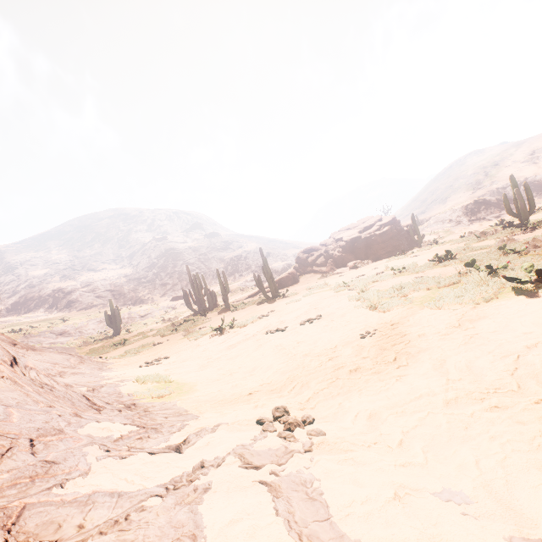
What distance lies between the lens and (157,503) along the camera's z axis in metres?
1.23

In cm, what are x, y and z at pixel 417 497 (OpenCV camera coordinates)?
(73, 113, 135)

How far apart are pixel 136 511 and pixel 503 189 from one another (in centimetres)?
7131

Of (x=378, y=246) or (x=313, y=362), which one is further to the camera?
(x=378, y=246)

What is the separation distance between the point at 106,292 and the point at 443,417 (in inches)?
2686

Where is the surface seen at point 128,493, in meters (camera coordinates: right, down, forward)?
(-0.67, 1.05, 1.28)

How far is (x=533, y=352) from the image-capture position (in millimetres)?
2895

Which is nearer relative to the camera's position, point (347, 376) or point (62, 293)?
point (347, 376)

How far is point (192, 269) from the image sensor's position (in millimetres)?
63781

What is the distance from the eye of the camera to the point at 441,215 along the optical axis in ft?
121

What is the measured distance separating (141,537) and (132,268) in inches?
3046

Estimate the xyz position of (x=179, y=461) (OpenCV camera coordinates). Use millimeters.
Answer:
(-567, 1188, 1687)

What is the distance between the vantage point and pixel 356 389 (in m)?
3.21

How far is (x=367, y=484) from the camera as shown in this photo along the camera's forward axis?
1429 mm

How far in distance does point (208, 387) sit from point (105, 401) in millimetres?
1590

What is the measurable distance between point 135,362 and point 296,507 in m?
9.78

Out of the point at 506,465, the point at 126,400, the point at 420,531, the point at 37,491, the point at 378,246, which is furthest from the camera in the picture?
the point at 378,246

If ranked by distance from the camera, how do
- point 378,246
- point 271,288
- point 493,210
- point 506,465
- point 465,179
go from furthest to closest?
point 465,179, point 493,210, point 378,246, point 271,288, point 506,465

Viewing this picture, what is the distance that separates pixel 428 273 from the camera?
10070mm

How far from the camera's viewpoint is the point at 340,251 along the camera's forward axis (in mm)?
28125

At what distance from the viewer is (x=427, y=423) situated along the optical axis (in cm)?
222

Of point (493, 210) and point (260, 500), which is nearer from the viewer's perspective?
point (260, 500)

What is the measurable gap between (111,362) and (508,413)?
11079mm
